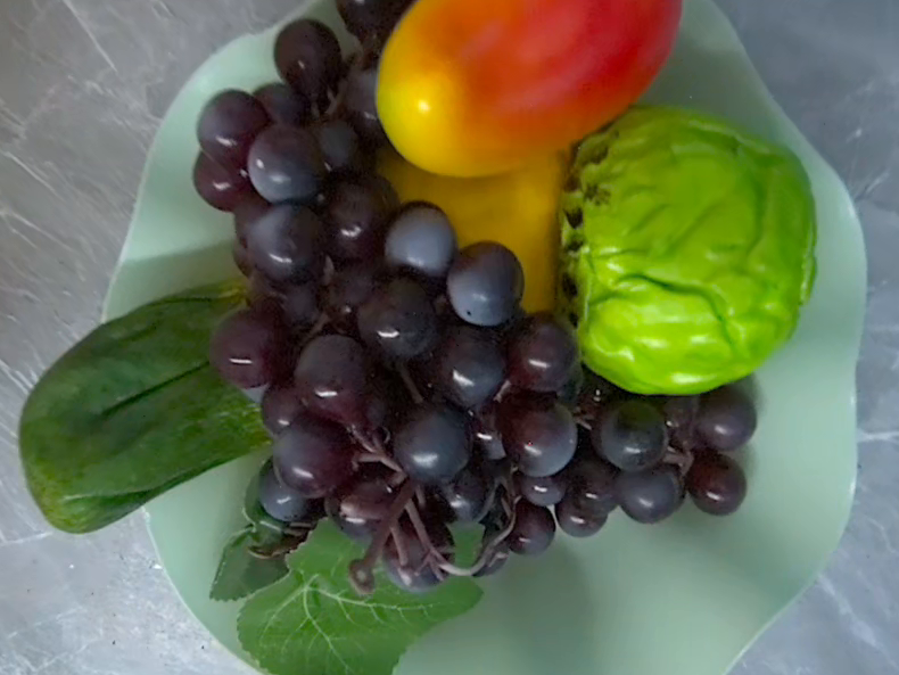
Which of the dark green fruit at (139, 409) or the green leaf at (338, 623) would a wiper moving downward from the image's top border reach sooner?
the dark green fruit

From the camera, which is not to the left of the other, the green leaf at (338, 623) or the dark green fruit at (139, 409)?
the green leaf

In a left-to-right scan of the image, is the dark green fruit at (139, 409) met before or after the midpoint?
before

